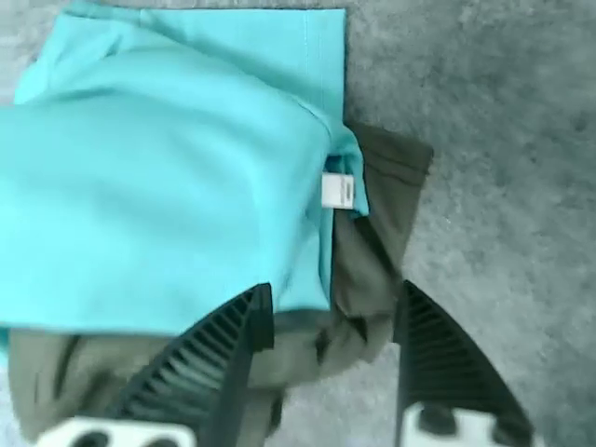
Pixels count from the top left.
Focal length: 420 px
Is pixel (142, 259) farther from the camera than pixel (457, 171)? no
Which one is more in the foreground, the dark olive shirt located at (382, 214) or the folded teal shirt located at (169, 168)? folded teal shirt
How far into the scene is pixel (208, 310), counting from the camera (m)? 0.151
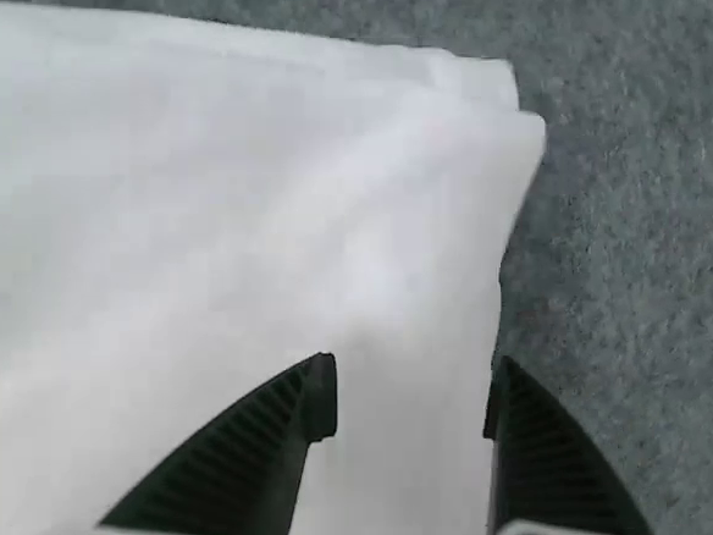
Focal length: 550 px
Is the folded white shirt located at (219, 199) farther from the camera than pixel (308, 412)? yes
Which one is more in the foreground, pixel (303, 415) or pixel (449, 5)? pixel (303, 415)
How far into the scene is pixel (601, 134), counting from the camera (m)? 0.212
